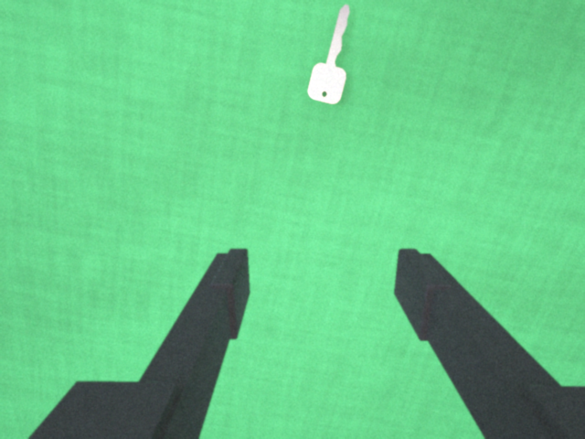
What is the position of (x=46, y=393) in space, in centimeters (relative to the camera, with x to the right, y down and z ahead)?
(-21.8, 15.4, 27.1)

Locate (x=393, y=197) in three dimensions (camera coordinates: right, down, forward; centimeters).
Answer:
(7.0, -1.5, 21.1)

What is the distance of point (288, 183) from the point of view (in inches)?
8.25

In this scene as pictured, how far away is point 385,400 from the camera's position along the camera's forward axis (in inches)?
10.55

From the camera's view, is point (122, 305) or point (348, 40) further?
point (122, 305)

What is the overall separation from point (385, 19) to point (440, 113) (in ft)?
0.21

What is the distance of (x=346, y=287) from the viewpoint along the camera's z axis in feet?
0.77

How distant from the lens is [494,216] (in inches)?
8.45

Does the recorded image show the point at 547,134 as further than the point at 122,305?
No

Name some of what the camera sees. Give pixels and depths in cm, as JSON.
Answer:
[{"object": "key", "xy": [328, 72], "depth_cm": 18.4}]

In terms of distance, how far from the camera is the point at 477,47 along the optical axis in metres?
0.18

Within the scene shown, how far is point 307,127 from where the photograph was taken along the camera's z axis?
0.20 metres

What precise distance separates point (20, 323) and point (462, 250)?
351 millimetres

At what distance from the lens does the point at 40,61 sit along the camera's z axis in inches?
7.41

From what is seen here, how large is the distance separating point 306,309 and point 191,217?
0.368ft

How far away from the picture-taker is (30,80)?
192 mm

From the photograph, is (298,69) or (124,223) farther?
(124,223)

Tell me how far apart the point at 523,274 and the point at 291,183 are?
18.6cm
